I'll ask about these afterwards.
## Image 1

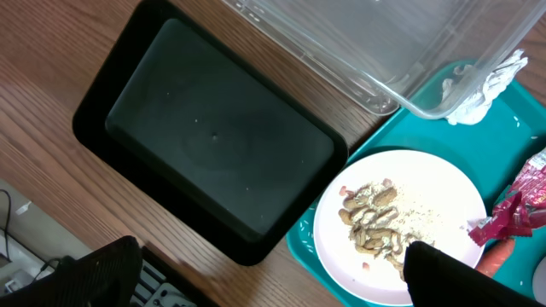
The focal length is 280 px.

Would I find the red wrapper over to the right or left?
right

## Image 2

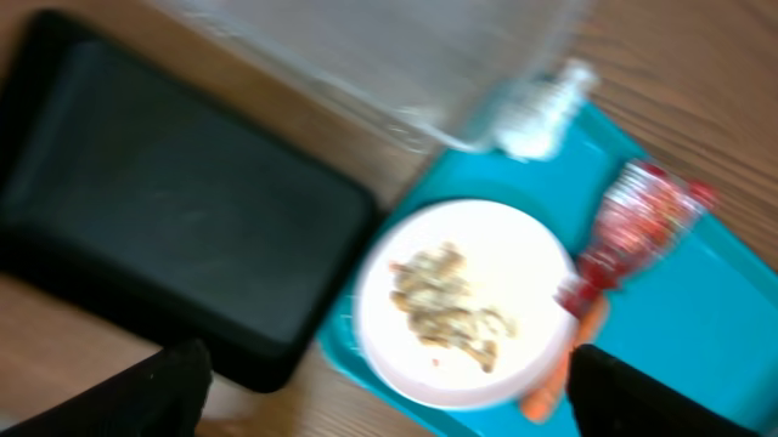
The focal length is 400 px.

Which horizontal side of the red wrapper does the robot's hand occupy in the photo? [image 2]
left

